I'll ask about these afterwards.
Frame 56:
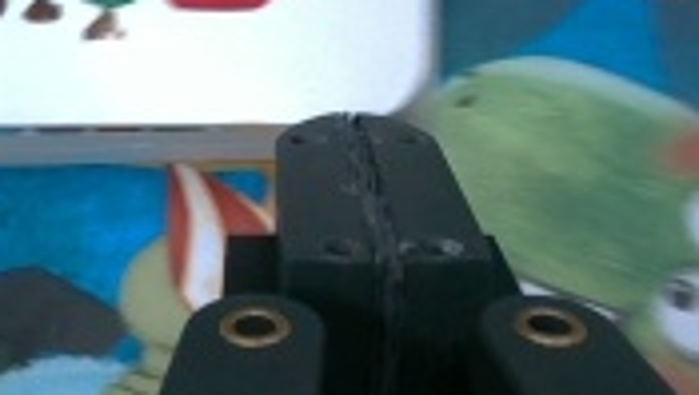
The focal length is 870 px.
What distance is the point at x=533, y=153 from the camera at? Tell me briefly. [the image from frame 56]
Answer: It's about 4.8 in away.
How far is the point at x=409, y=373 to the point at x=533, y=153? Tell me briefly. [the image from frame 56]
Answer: Around 2.2 in, point to point.
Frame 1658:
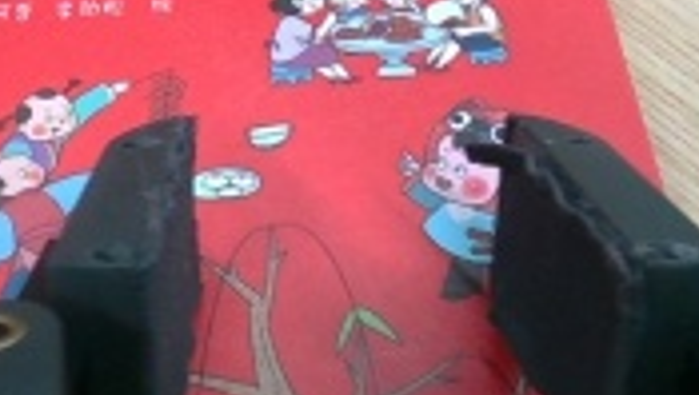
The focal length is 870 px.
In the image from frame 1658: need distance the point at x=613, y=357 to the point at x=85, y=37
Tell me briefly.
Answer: Approximately 3.6 in.
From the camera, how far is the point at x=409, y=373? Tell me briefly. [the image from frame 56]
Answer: About 2.9 in from the camera.
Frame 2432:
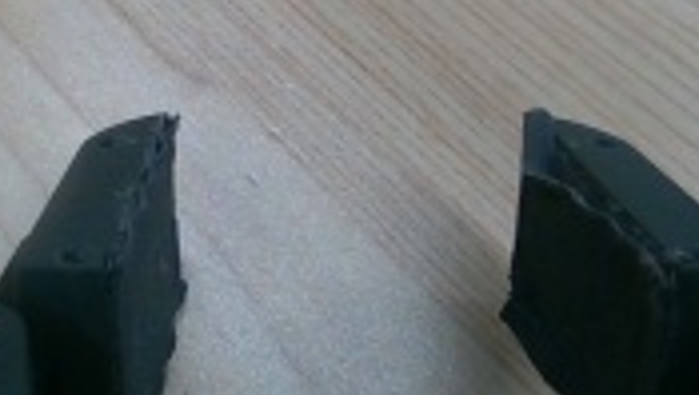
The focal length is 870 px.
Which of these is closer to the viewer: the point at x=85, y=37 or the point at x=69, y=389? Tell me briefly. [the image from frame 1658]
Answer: The point at x=69, y=389, by the look of it.
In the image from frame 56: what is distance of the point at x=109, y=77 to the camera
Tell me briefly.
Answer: It's 5.0 in away.
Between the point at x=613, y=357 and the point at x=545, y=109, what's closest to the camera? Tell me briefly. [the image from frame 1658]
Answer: The point at x=613, y=357 is closer.
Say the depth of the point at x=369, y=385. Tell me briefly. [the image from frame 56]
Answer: Roughly 2.9 in.
